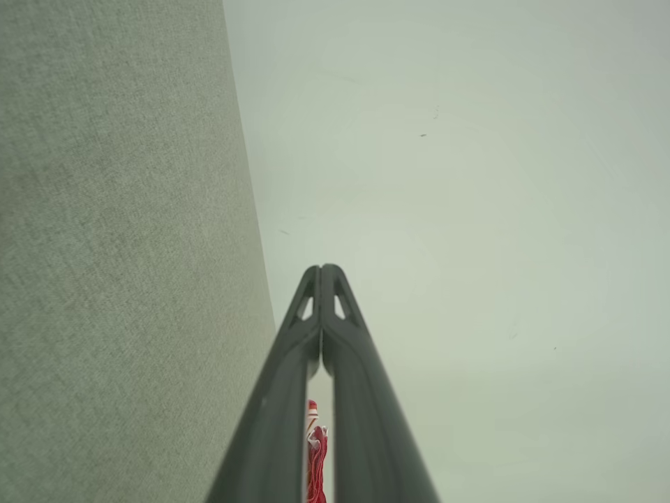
How far into the scene is the point at column 123, row 269, counting from the camera? Use m.

0.190

depth from camera for the point at column 13, row 72
Use m.

0.126

From the camera, how far is the point at column 112, row 274? Use m.

0.181

Please tell me whether the point at column 88, row 235 or the point at column 45, row 337 is farther from the camera.

point at column 88, row 235

At what distance from the camera does the point at column 68, row 112 appear? Use m.

0.153

How far from the point at column 13, row 72 is the point at column 155, row 218? Use m.

0.109

how far is it the point at column 68, row 112 to the point at column 112, row 274
Use m.

0.084

